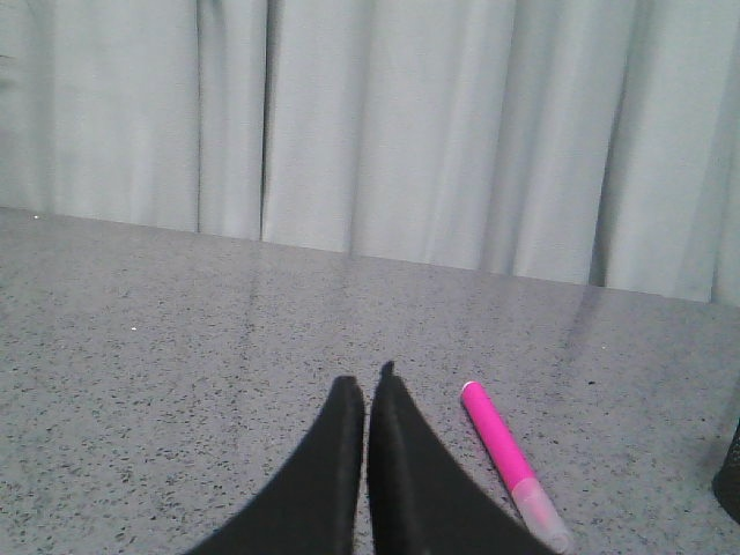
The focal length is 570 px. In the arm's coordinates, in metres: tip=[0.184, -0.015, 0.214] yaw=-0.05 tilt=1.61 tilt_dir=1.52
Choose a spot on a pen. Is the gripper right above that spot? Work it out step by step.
Pen: pixel (544, 520)
Where the gripper would land: below the picture
Gap right in the picture ≈ 0.100 m
Gap up in the picture ≈ 0.107 m
Picture right, in the arm's axes = (cos(yaw), sin(yaw)) = (cos(-0.05), sin(-0.05)) = (0.999, -0.050)
Picture up, in the arm's axes = (-sin(yaw), cos(yaw)) = (0.050, 0.999)
Move = gap right × picture right + gap up × picture up = 0.100 × (0.999, -0.050) + 0.107 × (0.050, 0.999) = (0.105, 0.102) m
New position = tip + move = (0.184, -0.015) + (0.105, 0.102) = (0.289, 0.087) m
Distance to move = √(0.105² + 0.102²) = 0.146 m
Lined up (within 0.02 m)? 0.146 ≥ 0.02, so no
